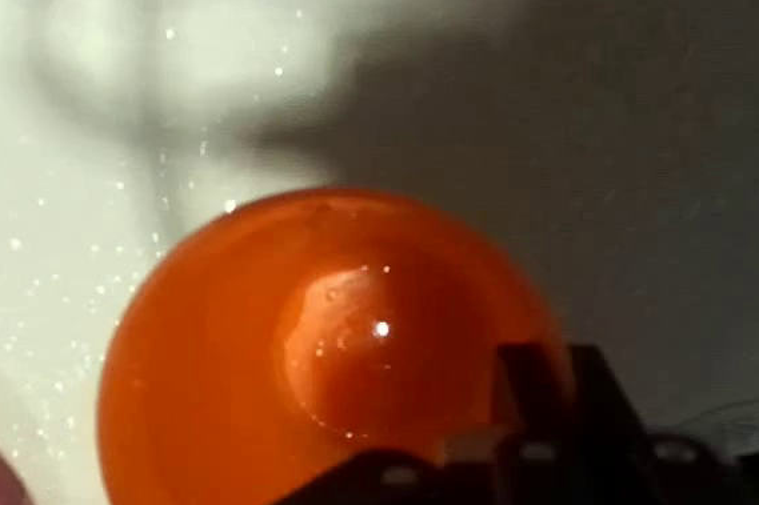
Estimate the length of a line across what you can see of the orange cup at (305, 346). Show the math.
True size ≈ 8.0 cm
Endpoints: (99, 430), (510, 264)
Size in pixels = sqrt((510 - 99)^2 + (430 - 264)^2) = 443 px
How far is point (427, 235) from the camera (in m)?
0.178
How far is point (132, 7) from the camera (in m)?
0.240
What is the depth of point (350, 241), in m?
0.192
